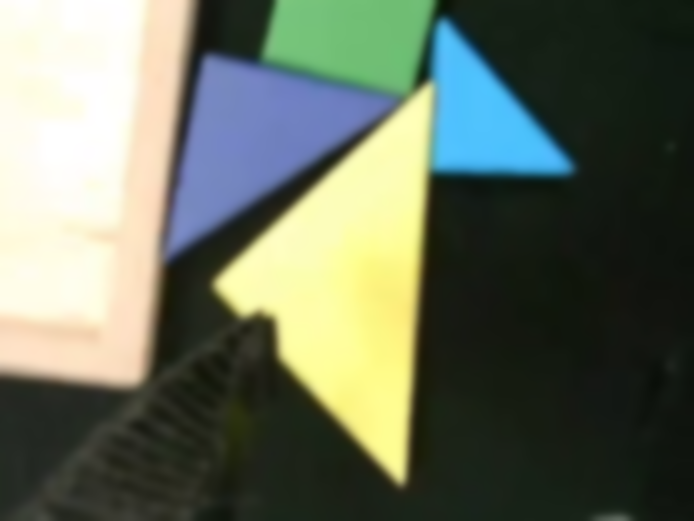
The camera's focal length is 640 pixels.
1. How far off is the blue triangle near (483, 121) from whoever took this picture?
Maybe 151 millimetres.
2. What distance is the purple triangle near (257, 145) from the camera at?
151 millimetres.
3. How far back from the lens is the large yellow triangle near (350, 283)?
About 158 millimetres.
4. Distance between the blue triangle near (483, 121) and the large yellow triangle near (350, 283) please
Close to 50 millimetres.
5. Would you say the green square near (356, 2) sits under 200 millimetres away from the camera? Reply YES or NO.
YES
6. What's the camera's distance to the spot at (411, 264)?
The spot at (411, 264) sits about 157 millimetres away.
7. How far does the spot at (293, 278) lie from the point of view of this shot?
158 millimetres, roughly.
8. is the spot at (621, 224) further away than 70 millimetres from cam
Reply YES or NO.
YES
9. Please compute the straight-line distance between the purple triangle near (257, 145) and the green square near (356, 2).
About 40 millimetres, straight-line.
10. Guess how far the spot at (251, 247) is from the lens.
It's roughly 157 millimetres from the lens.
